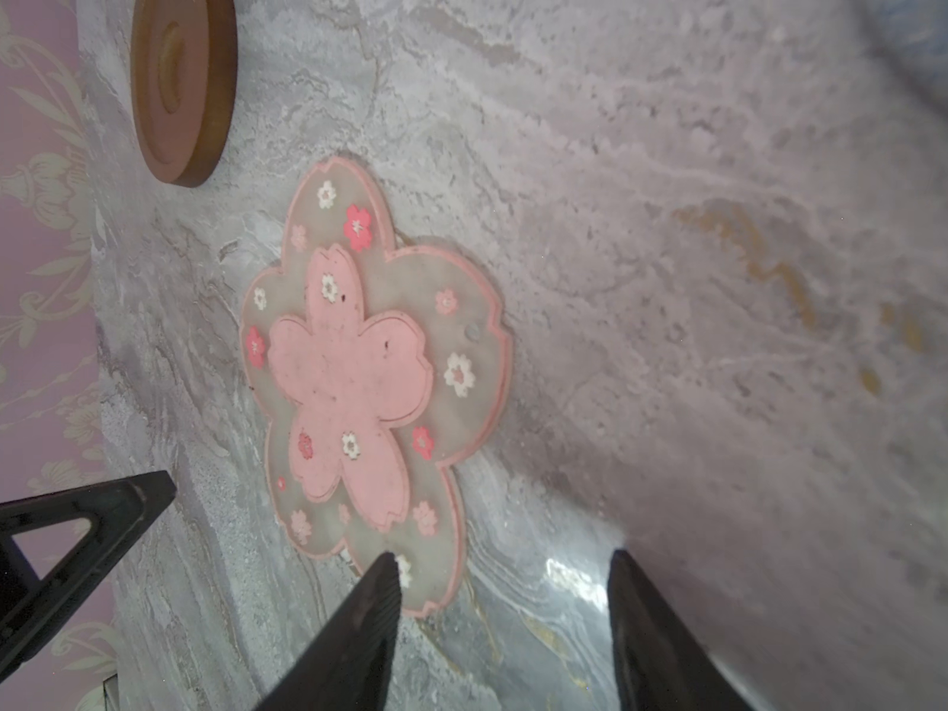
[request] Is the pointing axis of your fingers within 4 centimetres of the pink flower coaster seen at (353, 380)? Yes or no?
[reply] no
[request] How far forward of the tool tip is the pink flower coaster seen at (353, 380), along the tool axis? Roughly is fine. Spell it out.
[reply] seven centimetres
